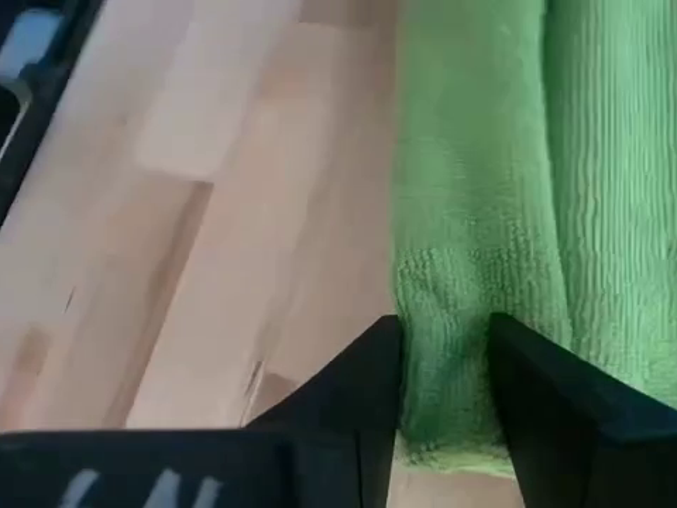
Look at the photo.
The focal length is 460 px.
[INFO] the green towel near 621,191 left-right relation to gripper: right
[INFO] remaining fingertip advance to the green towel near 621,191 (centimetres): 2
